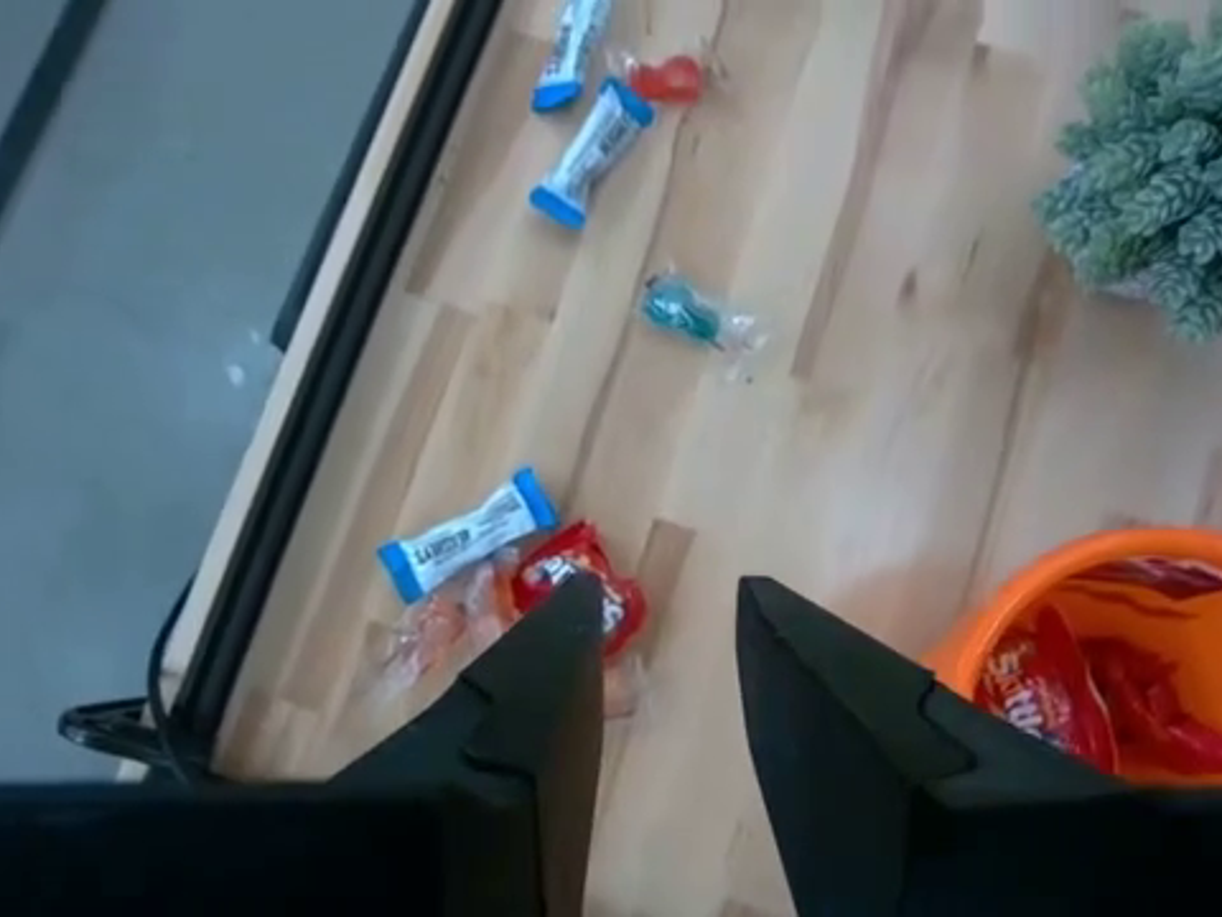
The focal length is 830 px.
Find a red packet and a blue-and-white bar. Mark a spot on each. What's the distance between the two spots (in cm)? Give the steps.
Red packet: at (563, 554), depth ≈ 41.8 cm
Blue-and-white bar: at (464, 533), depth ≈ 42.9 cm
Offset across the image ≈ 5.3 cm
Depth offset = 42.9 − 41.8 = 1.1 cm
Distance = √(offset across the image² + depth offset²) = √(5.3² + 1.1²) = 5.4 cm
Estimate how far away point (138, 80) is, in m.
1.457
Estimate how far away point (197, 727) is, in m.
0.425
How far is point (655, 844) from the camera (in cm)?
41.3
